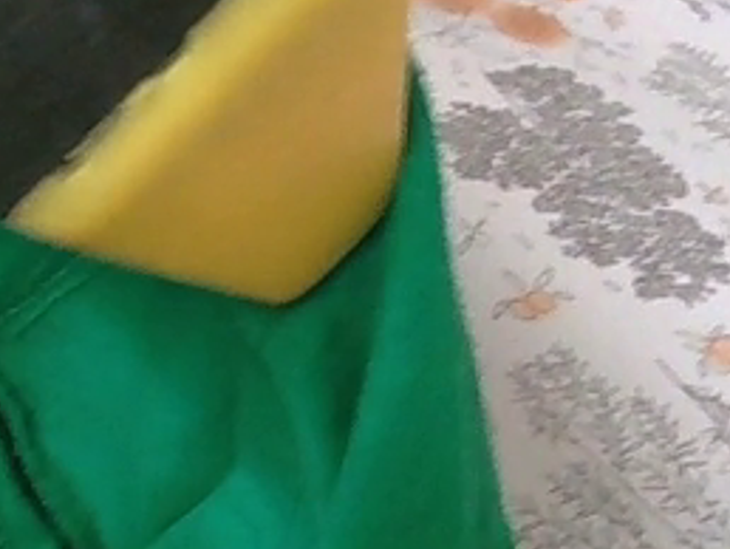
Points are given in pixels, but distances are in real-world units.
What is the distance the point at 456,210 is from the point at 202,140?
1.099 ft

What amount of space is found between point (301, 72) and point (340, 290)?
47 millimetres

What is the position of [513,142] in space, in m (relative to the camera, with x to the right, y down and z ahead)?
(0.056, -0.051, 0.436)

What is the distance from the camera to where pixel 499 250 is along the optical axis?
1.291 ft

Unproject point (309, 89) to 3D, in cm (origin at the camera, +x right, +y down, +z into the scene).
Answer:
(-0.4, -1.3, 7.8)

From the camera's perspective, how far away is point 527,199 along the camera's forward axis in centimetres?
41.4

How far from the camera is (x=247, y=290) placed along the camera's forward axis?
0.093 m

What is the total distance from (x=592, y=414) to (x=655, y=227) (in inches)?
3.72

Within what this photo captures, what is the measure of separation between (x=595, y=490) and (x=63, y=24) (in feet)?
0.958

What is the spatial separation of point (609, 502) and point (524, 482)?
0.024m

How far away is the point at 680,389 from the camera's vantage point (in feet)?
1.200

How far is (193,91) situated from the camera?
0.227ft

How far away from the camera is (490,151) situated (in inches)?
16.91

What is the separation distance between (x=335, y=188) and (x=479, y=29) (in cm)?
40.9

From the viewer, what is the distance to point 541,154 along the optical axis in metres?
0.433

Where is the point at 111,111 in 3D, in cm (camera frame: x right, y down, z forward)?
(-1.6, -1.0, 6.7)

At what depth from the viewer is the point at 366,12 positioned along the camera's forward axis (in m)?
0.076

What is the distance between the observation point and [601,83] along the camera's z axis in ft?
1.552
